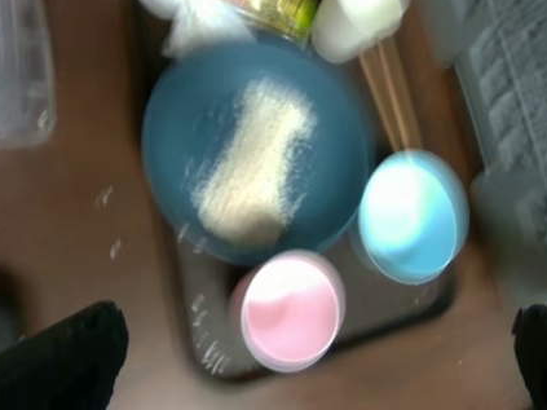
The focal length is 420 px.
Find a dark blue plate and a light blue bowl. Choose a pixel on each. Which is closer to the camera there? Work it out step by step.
Dark blue plate: at (197, 92), depth: about 37.8 cm
Light blue bowl: at (413, 217), depth: about 46.6 cm
Depths: 37.8 < 46.6
Closer to the camera: dark blue plate
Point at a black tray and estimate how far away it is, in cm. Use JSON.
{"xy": [387, 305], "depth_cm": 43.2}
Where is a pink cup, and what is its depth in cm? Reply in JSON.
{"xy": [289, 295], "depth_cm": 37.9}
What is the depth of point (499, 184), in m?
0.488
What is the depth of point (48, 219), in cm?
32.6
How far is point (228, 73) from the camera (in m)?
0.392
